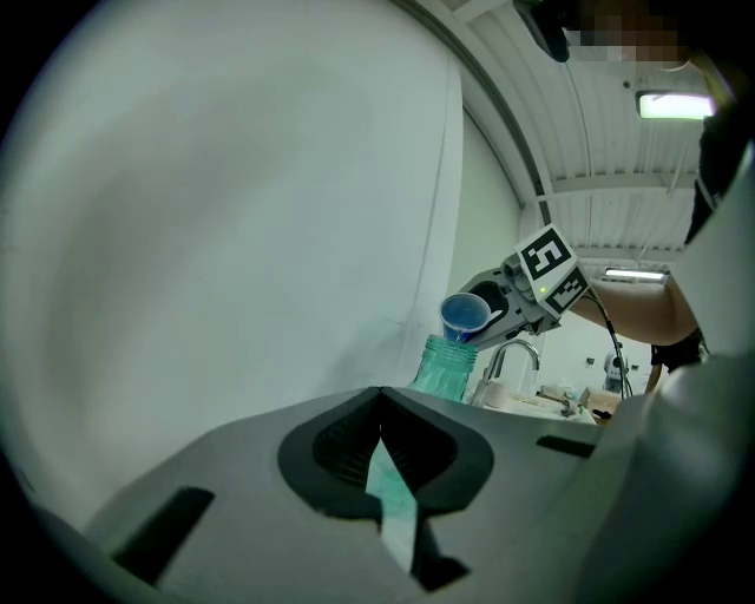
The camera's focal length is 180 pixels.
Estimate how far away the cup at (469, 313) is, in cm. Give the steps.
Actual size ≈ 7.2 cm
Edge pixels: (440, 313), (491, 313)
Size in the image = 491 − 440 = 51 px
Distance = focal length × actual size / size in the image = 180 × 7.2 / 51 = 25.4 cm
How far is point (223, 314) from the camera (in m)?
0.158
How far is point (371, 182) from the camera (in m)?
0.252
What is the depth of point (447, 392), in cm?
17.4
